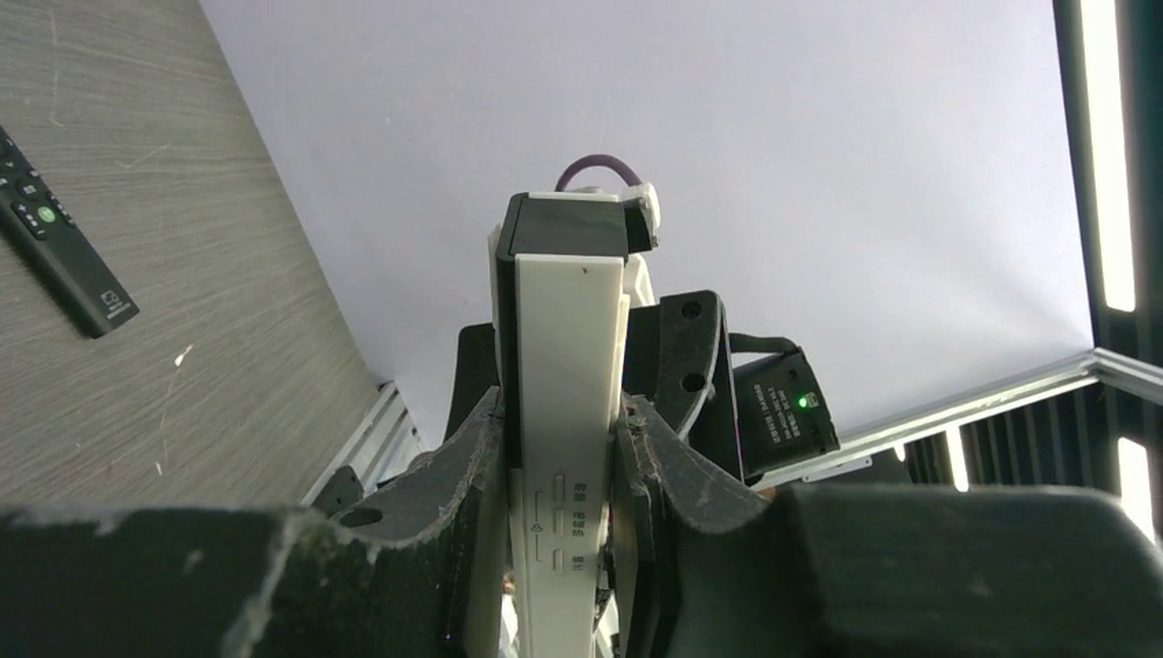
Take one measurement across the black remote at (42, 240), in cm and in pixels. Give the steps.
Real size ≈ 3.4 cm
Edges: (22, 255), (72, 218)
Size in the image = √((72 − 22)² + (255 − 218)²) = 62 px
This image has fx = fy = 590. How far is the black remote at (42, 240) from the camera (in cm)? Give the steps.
Distance from the camera = focal length × real size / size in the image = 590 × 3.4 / 62 = 32.4 cm
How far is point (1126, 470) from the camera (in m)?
2.298
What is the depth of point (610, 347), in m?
0.110
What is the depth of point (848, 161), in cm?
73.0
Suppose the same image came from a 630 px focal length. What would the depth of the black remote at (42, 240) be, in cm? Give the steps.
Distance from the camera = focal length × real size / size in the image = 630 × 3.4 / 62 = 34.5 cm
